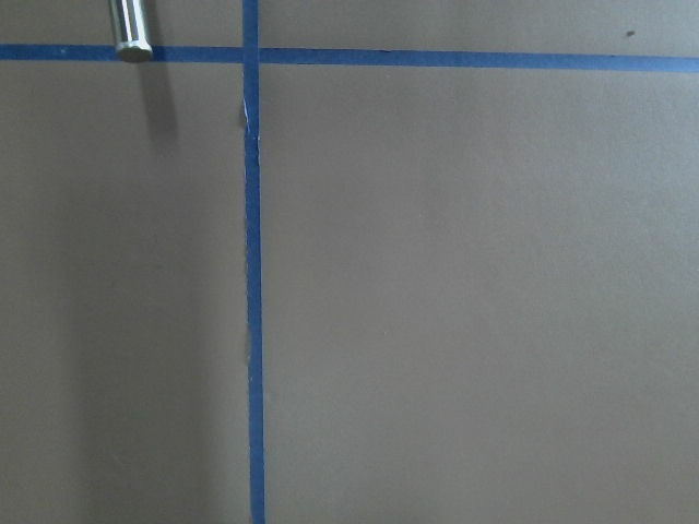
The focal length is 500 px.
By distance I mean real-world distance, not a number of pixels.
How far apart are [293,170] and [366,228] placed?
62 millimetres

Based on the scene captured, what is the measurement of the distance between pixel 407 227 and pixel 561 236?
0.358ft

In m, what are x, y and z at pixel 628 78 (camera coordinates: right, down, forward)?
(0.192, -0.126, 0.348)

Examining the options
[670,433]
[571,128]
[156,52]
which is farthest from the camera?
[670,433]

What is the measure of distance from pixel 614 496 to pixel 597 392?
0.080 metres

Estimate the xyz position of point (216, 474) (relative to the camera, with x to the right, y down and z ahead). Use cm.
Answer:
(-9.2, 14.7, 34.7)

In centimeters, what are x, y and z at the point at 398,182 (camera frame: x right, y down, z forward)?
(3.2, -5.2, 34.1)

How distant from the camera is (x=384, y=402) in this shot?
0.352 meters

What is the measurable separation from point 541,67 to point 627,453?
0.931 ft

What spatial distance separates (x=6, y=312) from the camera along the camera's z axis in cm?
32.8

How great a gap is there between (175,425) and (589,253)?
1.016 feet

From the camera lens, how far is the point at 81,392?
0.336 metres

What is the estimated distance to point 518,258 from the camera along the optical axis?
352 millimetres

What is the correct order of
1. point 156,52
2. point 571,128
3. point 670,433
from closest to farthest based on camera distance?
point 156,52 < point 571,128 < point 670,433

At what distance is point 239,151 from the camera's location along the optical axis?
13.06 inches

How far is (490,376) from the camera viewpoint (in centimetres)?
35.6

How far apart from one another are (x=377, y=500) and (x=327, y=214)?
8.05 inches

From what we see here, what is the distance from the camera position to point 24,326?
33.0cm

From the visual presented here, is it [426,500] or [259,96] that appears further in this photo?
[426,500]

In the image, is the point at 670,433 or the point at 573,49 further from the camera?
the point at 670,433

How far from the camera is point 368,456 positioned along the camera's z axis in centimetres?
35.4

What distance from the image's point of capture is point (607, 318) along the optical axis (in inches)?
14.17

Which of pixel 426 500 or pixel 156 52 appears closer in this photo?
pixel 156 52
